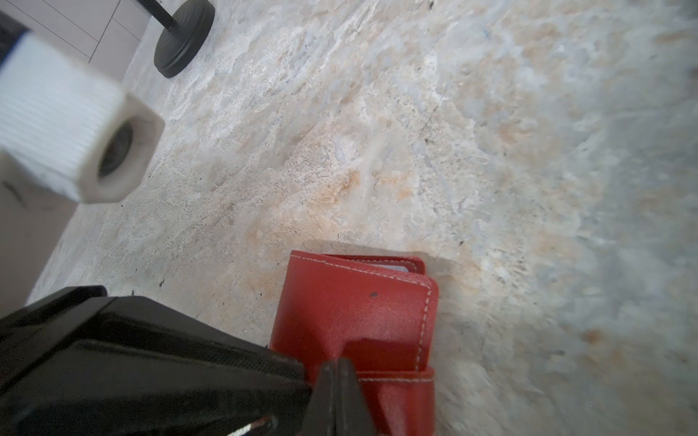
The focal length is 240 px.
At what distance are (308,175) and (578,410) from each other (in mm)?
157

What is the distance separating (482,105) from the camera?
0.120 m

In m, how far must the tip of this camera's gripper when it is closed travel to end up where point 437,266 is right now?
0.061

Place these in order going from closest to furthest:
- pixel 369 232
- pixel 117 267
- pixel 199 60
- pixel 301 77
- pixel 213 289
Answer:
pixel 369 232 < pixel 213 289 < pixel 301 77 < pixel 117 267 < pixel 199 60

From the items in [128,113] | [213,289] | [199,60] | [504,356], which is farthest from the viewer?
[199,60]

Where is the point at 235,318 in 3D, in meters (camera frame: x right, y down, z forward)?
(-0.066, 0.050, 0.159)

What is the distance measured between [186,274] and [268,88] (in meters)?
0.166

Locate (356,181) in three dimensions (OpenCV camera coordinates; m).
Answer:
(0.011, -0.030, 0.144)

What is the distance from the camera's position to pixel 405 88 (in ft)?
0.477

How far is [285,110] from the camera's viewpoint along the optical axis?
0.197 m

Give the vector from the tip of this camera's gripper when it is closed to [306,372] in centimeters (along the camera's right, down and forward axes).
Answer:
(-1.2, 0.7, 1.6)

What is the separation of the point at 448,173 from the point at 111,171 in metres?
0.130

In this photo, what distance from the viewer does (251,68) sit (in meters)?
0.246

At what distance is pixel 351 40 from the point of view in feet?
0.594

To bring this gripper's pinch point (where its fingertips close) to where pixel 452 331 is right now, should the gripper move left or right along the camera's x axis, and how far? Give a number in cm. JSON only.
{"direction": "right", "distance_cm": 4.8}

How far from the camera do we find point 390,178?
0.133 metres

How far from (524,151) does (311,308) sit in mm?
115

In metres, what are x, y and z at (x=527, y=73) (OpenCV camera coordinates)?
(0.088, -0.070, 0.113)

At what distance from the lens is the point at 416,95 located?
0.140 metres

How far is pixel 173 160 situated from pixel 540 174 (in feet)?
1.053

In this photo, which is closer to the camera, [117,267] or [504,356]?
[504,356]

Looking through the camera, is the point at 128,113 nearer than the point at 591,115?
Yes

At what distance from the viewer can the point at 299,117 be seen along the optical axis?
0.186 meters

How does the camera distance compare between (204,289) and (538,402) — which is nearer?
(538,402)

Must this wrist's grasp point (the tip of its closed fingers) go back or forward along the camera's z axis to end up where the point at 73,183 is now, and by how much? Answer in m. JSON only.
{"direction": "back", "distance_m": 0.033}

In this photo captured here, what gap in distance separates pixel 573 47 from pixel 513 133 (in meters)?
0.043

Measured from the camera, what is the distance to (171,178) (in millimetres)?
263
